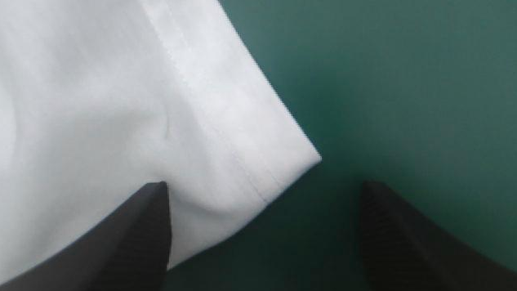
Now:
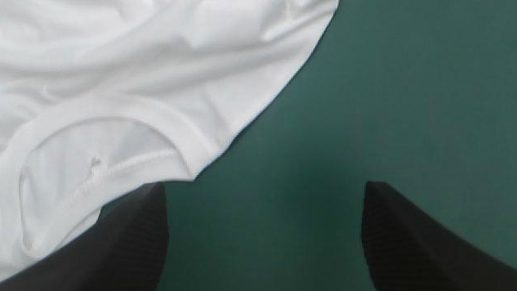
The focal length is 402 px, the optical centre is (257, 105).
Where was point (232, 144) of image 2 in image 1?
out of view
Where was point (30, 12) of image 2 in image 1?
out of view
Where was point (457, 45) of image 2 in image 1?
out of view
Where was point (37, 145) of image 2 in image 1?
out of view
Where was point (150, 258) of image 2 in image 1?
on the gripper
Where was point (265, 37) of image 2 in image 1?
out of view
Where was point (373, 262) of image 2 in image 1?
on the gripper
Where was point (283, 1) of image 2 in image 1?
out of view
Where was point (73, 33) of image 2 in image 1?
out of view
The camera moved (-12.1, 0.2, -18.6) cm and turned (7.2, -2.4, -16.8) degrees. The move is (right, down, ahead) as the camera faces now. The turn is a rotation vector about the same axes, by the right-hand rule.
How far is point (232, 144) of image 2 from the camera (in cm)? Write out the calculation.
Same point in image 1: out of view, so can't triangulate
Depth by eye ~ 34.1 cm
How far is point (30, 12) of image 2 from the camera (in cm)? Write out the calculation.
Same point in image 1: out of view, so can't triangulate
Depth by eye ~ 37.5 cm
